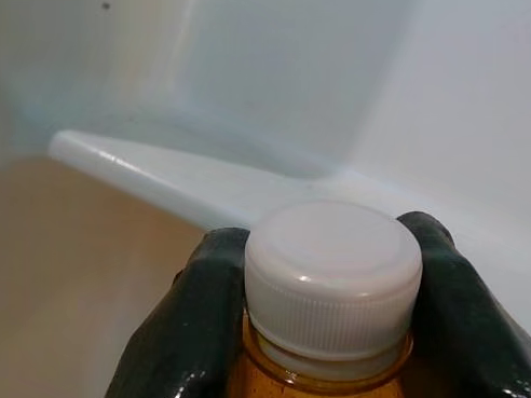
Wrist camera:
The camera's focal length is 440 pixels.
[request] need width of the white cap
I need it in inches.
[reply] About 1.1 in
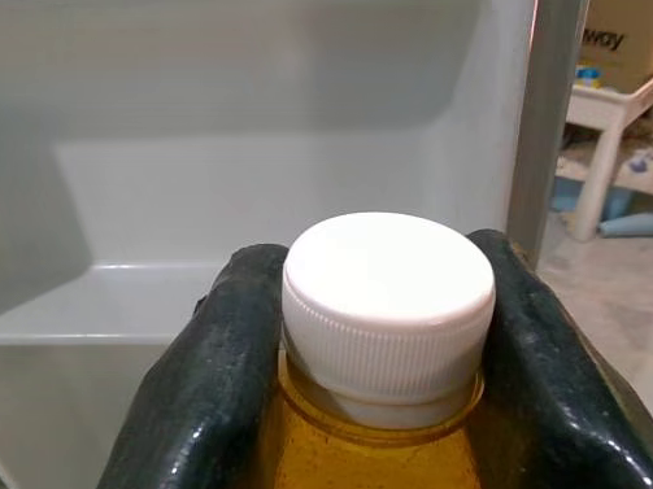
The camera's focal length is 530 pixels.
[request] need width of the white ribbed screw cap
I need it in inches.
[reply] About 1.0 in
